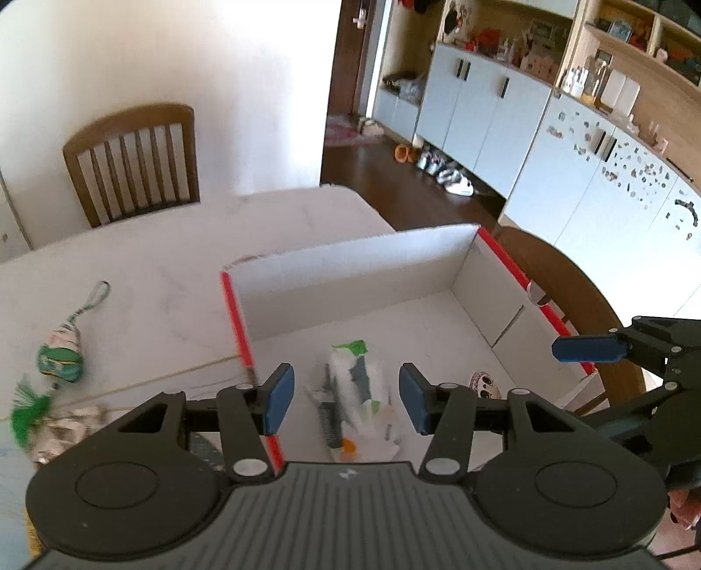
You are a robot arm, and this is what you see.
- the point at (x=139, y=113) or the point at (x=353, y=317) nearer to camera
- I'd say the point at (x=353, y=317).
- how far past the point at (x=191, y=505) is the point at (x=133, y=51), depth-wise
(in centimetres) Round it.
- By about 59 cm.
- How far does the camera sit from the point at (x=83, y=301)? (in centimetres) Round it.
- Around 34 cm.
- distance camera the point at (x=572, y=80)
(in centimetres) Round it.
- 120 cm.
- Distance of the point at (x=613, y=389) from the lens? (in centimetres) Round it.
- Close to 38 cm.
